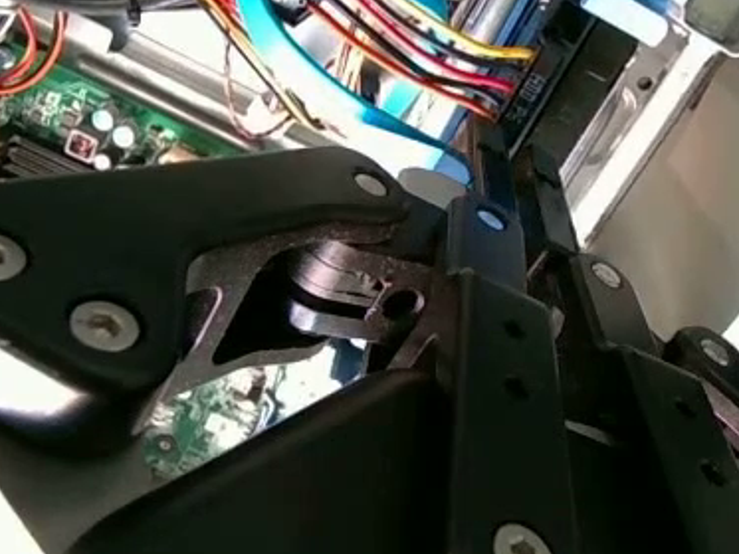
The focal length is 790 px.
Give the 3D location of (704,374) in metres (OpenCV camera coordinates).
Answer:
(0.049, 0.015, 0.112)

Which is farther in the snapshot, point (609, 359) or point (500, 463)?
point (609, 359)

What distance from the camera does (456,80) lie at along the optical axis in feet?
0.525

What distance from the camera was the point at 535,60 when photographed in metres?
0.159

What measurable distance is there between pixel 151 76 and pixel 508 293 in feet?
0.880

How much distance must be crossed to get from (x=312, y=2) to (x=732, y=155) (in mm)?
163

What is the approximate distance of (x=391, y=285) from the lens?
0.111 metres

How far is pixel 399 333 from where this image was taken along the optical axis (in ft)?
0.372

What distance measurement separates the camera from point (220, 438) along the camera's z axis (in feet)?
1.329

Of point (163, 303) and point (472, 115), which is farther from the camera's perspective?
point (472, 115)

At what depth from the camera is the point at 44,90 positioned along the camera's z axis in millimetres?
325

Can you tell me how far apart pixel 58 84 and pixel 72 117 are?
0.046 ft

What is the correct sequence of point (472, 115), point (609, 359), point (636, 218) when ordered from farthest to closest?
point (636, 218) → point (472, 115) → point (609, 359)

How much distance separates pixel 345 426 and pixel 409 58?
0.328ft

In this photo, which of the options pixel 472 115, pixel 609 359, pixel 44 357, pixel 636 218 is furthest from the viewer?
pixel 636 218

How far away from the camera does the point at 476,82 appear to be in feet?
0.526

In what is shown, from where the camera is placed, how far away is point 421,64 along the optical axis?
162mm

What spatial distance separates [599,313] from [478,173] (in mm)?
40

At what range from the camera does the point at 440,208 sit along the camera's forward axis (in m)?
0.123

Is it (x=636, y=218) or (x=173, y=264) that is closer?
(x=173, y=264)

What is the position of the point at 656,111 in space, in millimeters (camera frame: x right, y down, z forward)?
(62, -36, 162)

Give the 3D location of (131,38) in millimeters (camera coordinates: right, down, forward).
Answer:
(-96, -97, 324)

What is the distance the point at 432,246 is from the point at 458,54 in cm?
5.8
